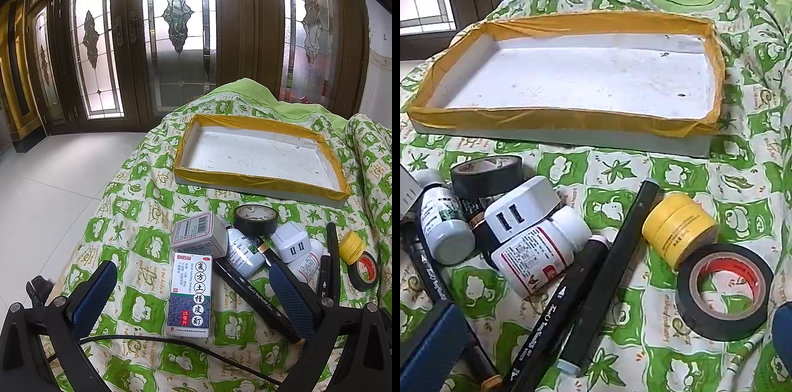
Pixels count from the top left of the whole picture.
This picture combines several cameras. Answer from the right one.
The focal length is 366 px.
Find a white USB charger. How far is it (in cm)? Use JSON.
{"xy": [518, 216], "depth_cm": 22.3}
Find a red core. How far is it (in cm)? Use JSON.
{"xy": [724, 284], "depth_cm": 22.1}
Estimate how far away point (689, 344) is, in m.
0.20
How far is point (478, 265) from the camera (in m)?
0.24
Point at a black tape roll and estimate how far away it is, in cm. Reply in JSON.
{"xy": [486, 177], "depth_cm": 25.1}
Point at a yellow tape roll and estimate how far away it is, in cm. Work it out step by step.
Pixel: (679, 228)
Opposite edges: (655, 252), (701, 206)
Apparent size = sqrt((701 - 655)^2 + (252 - 206)^2) = 65 px
Actual size: about 3.9 cm
Distance from the camera = focal length * actual size / apparent size = 366 * 3.9 / 65 = 22.0 cm
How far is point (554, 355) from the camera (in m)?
0.18
